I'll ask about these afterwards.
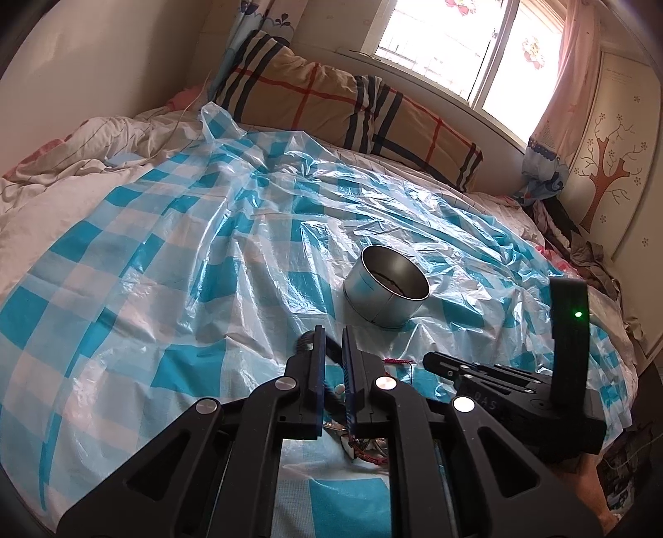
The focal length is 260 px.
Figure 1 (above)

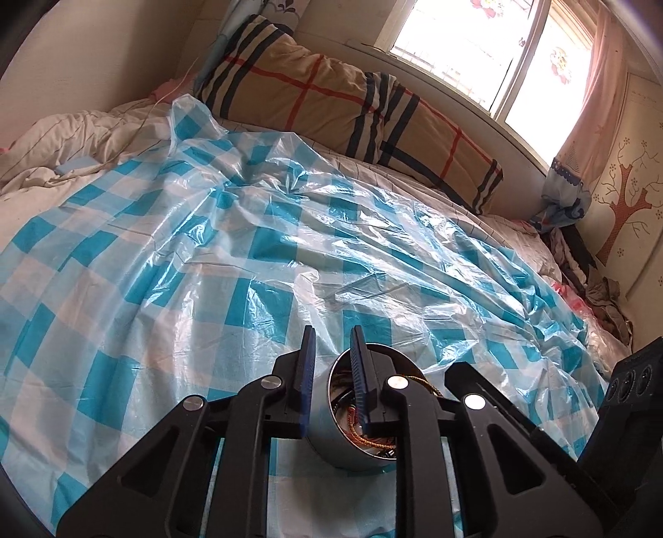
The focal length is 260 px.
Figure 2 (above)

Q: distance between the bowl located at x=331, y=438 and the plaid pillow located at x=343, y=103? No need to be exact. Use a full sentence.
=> distance from the bowl located at x=331, y=438 to the plaid pillow located at x=343, y=103 is roughly 82 cm
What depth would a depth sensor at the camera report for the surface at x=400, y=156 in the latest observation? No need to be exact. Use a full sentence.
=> Seen from the camera, the surface at x=400, y=156 in the latest observation lies at a depth of 80 cm.
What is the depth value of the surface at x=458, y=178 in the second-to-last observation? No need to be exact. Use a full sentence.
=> The surface at x=458, y=178 in the second-to-last observation is at a depth of 103 cm.
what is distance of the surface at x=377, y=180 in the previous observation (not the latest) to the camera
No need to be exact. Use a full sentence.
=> The distance between the lens and the surface at x=377, y=180 in the previous observation (not the latest) is 76 cm.
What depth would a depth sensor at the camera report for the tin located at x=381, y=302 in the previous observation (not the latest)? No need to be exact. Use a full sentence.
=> From the lens, the tin located at x=381, y=302 in the previous observation (not the latest) is about 27 cm away.
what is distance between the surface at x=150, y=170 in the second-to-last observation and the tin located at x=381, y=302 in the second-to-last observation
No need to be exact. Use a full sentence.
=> The direct distance between the surface at x=150, y=170 in the second-to-last observation and the tin located at x=381, y=302 in the second-to-last observation works out to 45 cm.
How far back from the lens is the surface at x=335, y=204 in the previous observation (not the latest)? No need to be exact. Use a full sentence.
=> The surface at x=335, y=204 in the previous observation (not the latest) sits 48 cm from the camera.
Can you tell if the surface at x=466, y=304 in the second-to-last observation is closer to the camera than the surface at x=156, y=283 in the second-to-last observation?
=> No.
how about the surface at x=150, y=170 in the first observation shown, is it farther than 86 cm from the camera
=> No.
